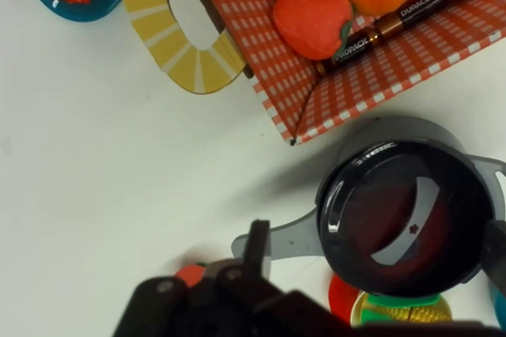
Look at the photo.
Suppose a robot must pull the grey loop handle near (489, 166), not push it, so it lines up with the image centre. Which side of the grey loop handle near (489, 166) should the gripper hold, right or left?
left
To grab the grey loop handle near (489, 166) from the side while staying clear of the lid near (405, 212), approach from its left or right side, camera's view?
right
